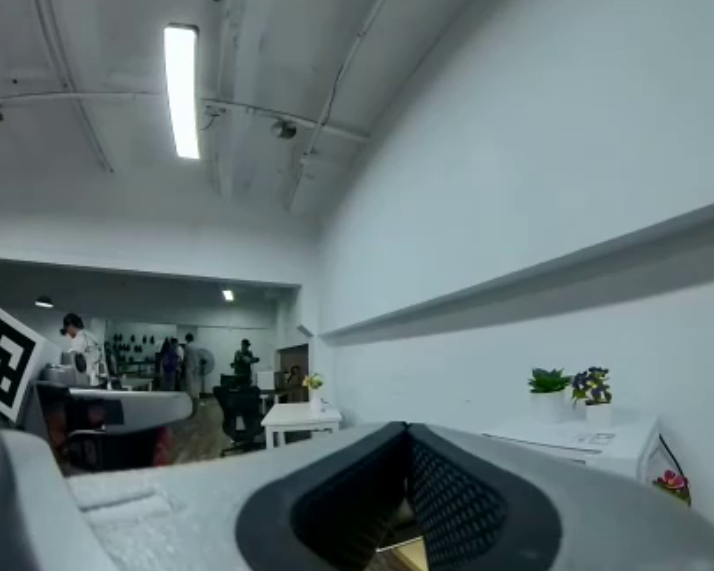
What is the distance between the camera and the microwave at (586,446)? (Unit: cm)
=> Approximately 38.2cm.
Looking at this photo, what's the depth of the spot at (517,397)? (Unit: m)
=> Approximately 0.843m.
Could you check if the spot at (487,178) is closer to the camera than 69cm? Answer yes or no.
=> No.
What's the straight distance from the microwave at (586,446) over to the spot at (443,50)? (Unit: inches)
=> Approximately 78.5in.
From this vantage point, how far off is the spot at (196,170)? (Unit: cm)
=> Approximately 320.5cm.
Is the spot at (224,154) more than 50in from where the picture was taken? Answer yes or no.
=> Yes.
